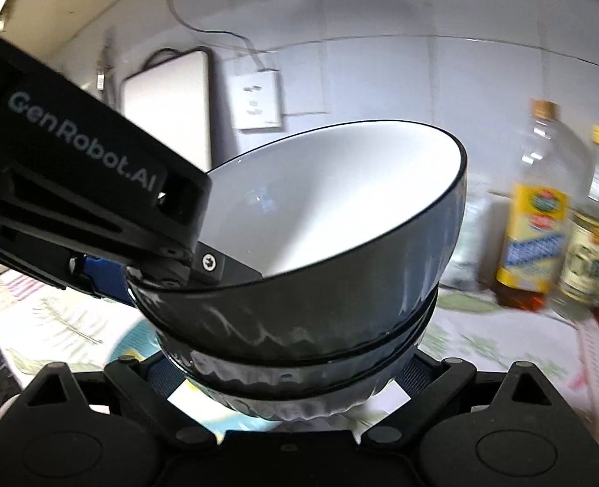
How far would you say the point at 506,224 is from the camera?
37.7 cm

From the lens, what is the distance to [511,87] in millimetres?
315

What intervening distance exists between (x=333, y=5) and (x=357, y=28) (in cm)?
5.2

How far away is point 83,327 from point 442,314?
0.470 m

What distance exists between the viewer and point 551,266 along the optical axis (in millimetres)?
313

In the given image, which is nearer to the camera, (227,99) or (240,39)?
(240,39)

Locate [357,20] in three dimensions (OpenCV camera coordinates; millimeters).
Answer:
(82, -313, 369)

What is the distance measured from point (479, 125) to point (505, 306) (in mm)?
238

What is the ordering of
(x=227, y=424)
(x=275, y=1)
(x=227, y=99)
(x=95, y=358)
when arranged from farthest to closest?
(x=227, y=99) > (x=275, y=1) > (x=95, y=358) > (x=227, y=424)

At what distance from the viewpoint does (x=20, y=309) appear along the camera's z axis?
410 millimetres

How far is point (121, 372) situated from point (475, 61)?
1.517 feet

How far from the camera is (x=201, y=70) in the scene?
0.476m

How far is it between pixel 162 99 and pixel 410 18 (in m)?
0.447

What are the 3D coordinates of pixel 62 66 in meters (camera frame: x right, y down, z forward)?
(-0.696, -0.547, 0.661)

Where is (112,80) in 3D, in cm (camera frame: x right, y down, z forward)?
(-42.7, -38.9, 58.9)

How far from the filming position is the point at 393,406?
9.66 inches

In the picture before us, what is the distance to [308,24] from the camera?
39.8 cm

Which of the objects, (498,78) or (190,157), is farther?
(190,157)

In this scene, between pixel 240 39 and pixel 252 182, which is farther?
pixel 240 39

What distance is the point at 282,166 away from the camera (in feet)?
0.536

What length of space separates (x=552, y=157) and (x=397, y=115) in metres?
0.215

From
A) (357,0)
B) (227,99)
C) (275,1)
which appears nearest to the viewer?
(357,0)

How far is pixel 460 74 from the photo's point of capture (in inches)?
13.40
